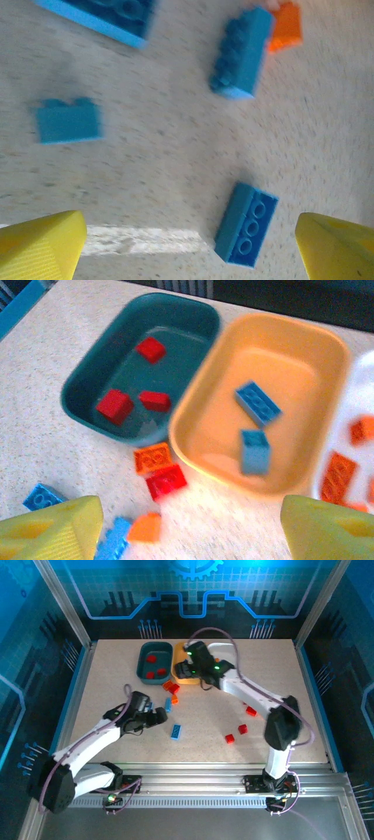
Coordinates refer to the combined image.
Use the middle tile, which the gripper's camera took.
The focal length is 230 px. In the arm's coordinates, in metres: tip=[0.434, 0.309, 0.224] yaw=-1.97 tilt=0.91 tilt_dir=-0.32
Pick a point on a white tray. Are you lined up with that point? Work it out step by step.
White tray: pixel (359, 385)
Where the gripper would land if lowered vertically: (209, 524)
Offset right in the image ≈ 0.213 m
Offset up in the image ≈ 0.168 m
Image right, in the arm's axes = (cos(yaw), sin(yaw)) = (cos(-1.97), sin(-1.97)) = (-0.389, -0.921)
Image up, in the arm's axes = (-sin(yaw), cos(yaw)) = (0.921, -0.389)
Move = offset right × image right + offset up × image up = 0.213 × (-0.389, -0.921) + 0.168 × (0.921, -0.389) = (0.072, -0.262) m
New position = tip + move = (0.434, 0.309) + (0.072, -0.262) = (0.506, 0.047) m
Length of the move = √(0.072² + (-0.262)²) = 0.272 m
Lined up (within 0.02 m)? 0.272 ≥ 0.02, so no
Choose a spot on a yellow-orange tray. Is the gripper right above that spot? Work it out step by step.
Yellow-orange tray: pixel (292, 367)
Where the gripper would land if lowered vertically: (209, 524)
Offset right in the image ≈ 0.140 m
Offset up in the image ≈ 0.219 m
Image right, in the arm's axes = (cos(yaw), sin(yaw)) = (cos(-1.97), sin(-1.97)) = (-0.389, -0.921)
Image up, in the arm's axes = (-sin(yaw), cos(yaw)) = (0.921, -0.389)
Move = offset right × image right + offset up × image up = 0.140 × (-0.389, -0.921) + 0.219 × (0.921, -0.389) = (0.147, -0.214) m
New position = tip + move = (0.434, 0.309) + (0.147, -0.214) = (0.581, 0.095) m
Length of the move = √(0.147² + (-0.214)²) = 0.260 m
Lined up (within 0.02 m)? 0.260 ≥ 0.02, so no
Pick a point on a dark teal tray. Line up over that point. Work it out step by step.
Dark teal tray: pixel (198, 320)
Where the gripper would land if lowered vertically: (209, 524)
Offset right in the image ≈ 0.000 m
Offset up in the image ≈ 0.302 m
Image right, in the arm's axes = (cos(yaw), sin(yaw)) = (cos(-1.97), sin(-1.97)) = (-0.389, -0.921)
Image up, in the arm's axes = (-sin(yaw), cos(yaw)) = (0.921, -0.389)
Move = offset right × image right + offset up × image up = 0.000 × (-0.389, -0.921) + 0.302 × (0.921, -0.389) = (0.278, -0.117) m
New position = tip + move = (0.434, 0.309) + (0.278, -0.117) = (0.712, 0.192) m
Length of the move = √(0.278² + (-0.117)²) = 0.302 m
Lined up already (within 0.02 m)? 0.302 ≥ 0.02, so no
